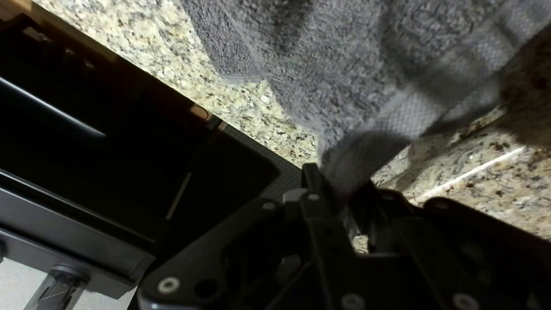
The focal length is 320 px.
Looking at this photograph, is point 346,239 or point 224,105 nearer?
point 346,239

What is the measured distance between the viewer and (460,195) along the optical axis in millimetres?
233

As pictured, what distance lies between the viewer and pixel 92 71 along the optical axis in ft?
4.88

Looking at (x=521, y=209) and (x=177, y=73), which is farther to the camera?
(x=177, y=73)

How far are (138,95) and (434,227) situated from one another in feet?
4.19

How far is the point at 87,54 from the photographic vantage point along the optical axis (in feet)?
4.77

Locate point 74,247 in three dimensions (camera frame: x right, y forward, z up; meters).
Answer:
(-0.620, 0.961, -0.280)

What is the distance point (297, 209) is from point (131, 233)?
0.95 metres

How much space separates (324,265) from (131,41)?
12.82 inches

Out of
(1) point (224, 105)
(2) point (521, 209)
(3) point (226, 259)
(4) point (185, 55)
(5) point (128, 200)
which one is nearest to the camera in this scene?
(3) point (226, 259)

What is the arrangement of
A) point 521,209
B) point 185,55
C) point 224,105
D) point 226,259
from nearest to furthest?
1. point 226,259
2. point 521,209
3. point 185,55
4. point 224,105

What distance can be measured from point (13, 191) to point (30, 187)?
3.7cm

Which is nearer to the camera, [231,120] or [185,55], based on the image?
[185,55]

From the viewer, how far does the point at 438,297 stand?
0.07 meters

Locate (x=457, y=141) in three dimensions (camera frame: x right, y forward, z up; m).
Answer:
(0.137, 0.241, 0.011)

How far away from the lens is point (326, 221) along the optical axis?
4.06 inches

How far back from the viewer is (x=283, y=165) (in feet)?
5.72

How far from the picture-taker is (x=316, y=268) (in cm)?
8.6

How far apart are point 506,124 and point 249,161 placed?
1579 mm

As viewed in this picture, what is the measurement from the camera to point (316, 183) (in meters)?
0.14

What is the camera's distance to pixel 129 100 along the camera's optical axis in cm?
115.4

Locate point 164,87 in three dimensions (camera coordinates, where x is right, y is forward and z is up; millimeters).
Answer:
(-535, 1486, 321)
